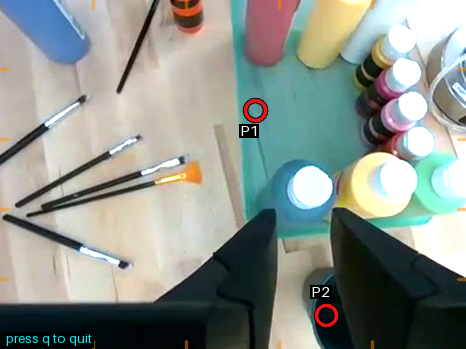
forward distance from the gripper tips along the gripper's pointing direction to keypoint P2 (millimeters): 188
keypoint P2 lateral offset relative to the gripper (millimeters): right 38
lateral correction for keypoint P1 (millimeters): left 36
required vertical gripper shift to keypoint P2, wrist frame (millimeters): down 209
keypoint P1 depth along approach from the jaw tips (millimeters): 321
